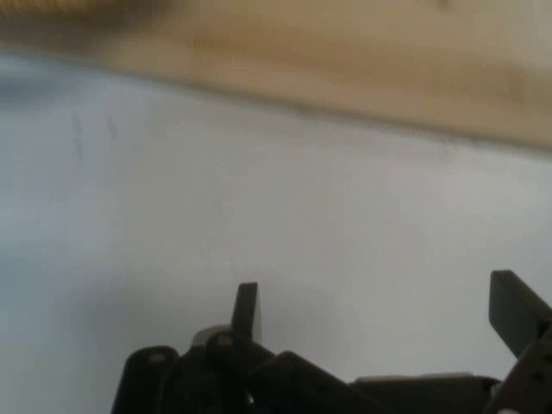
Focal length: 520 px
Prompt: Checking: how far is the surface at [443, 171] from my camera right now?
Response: About 0.332 m

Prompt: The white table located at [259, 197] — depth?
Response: About 0.328 m

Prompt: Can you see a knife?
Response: No

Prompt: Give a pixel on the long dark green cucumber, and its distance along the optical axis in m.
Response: I don't see the long dark green cucumber anywhere in the frame.

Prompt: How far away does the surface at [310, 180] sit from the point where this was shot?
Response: About 0.329 m

